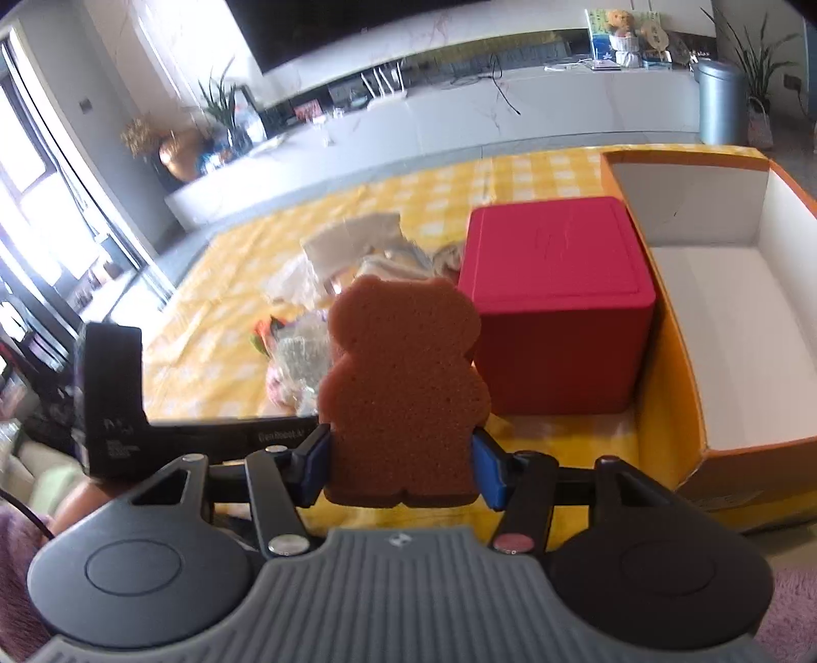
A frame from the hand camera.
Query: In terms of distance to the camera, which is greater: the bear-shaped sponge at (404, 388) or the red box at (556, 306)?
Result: the red box
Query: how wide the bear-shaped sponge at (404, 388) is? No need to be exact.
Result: 0.06 m
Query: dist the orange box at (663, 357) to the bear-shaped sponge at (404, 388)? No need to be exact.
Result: 0.15 m
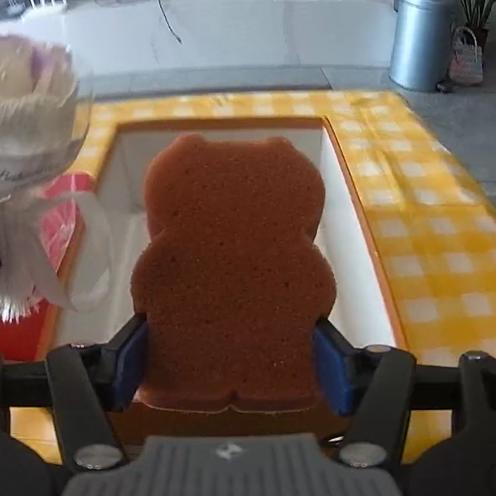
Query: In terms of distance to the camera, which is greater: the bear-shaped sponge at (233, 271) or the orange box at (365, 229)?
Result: the orange box
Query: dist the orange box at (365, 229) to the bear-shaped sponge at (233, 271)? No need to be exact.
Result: 0.21 m
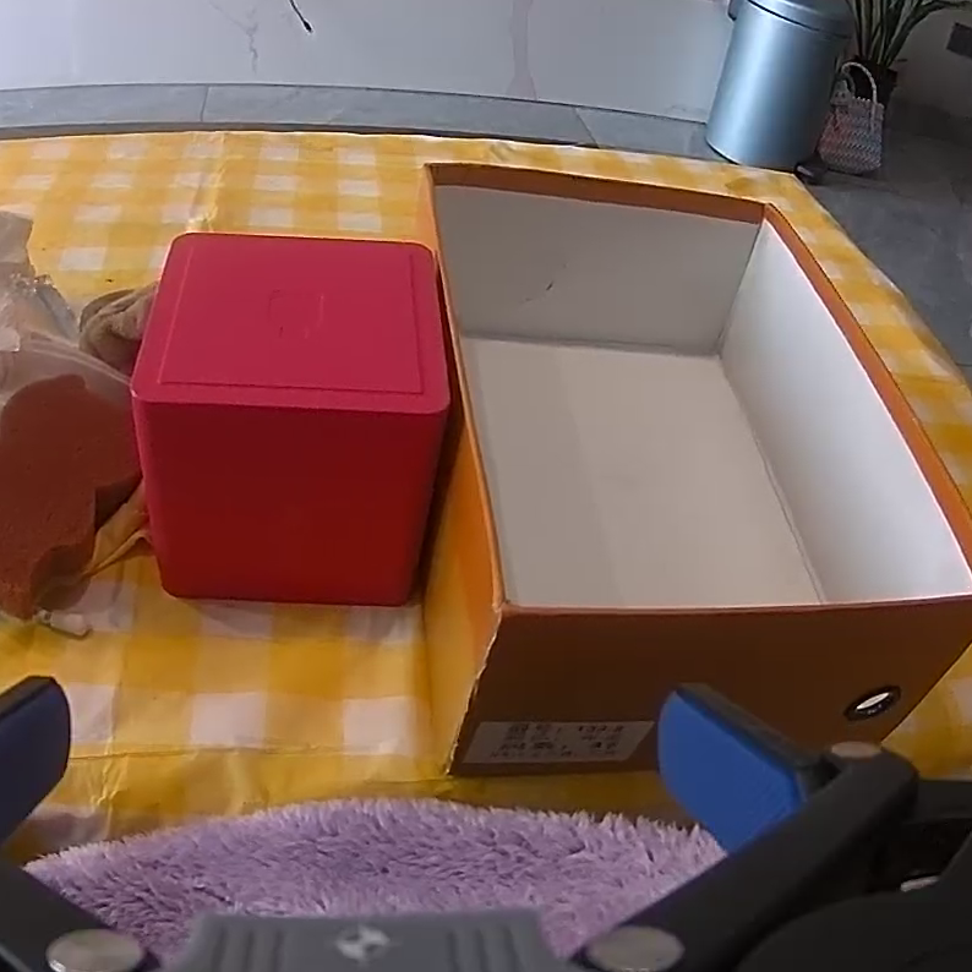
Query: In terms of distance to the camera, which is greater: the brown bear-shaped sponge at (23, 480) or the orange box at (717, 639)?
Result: the brown bear-shaped sponge
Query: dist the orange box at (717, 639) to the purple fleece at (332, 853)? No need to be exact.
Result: 0.14 m
